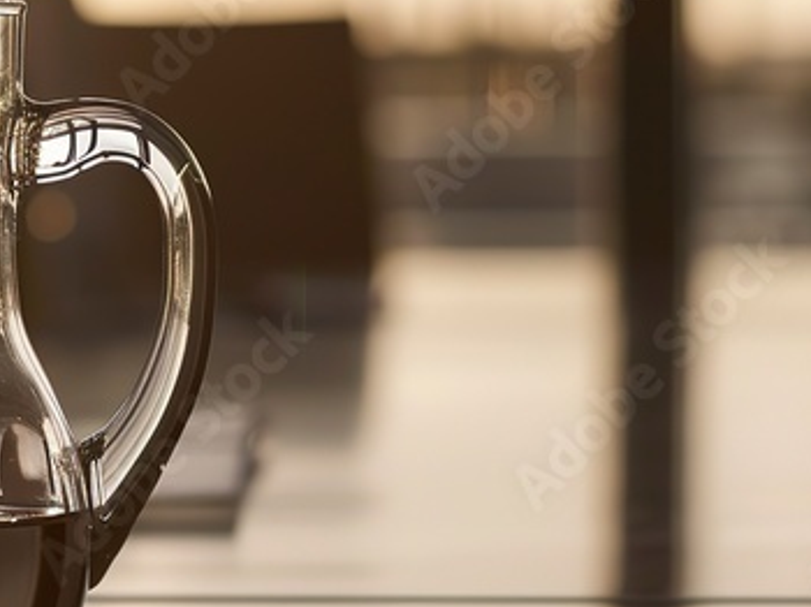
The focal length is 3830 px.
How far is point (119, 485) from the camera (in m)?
1.185
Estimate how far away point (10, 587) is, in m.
1.150
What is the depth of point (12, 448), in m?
1.160
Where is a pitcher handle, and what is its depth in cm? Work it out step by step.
Position in the image: (186, 297)
Edges: (98, 580), (121, 103)
Size in pixels = √((121 − 98)² + (580 − 103)²) = 478 px
Real size ≈ 14.6 cm
Distance = focal length × real size ÷ size in pixels = 3830 × 14.6 ÷ 478 = 117.0 cm
